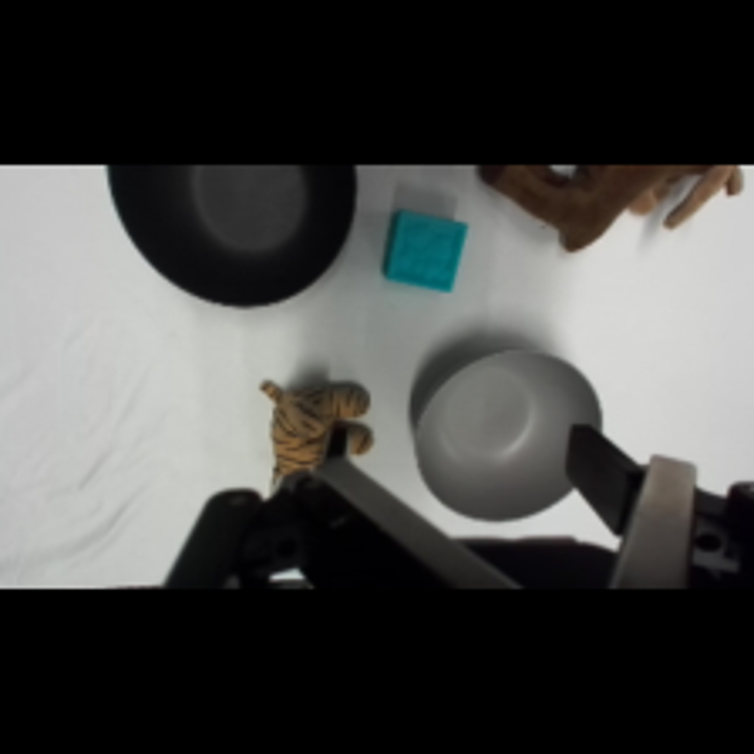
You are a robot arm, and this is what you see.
(1) To slide the brown plush animal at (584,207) away from the centre of the photo, which side of it should you push on, left or right?
Solution: left
(2) Was the camera aimed too far right to have the grey bowl at (493,442) centred?
Solution: no
(3) Knock the brown plush animal into the blue cube at (425,254): which way does the blue cube at (425,254) go on camera, right or left?
Solution: left
(4) If the grey bowl at (493,442) were tagged 'large' and the blue cube at (425,254) tagged 'small', would the tags be wrong?
Solution: no
(5) Moving from the blue cube at (425,254) to the striped tiger toy, does the horizontal pixel coordinate increase?
Solution: no
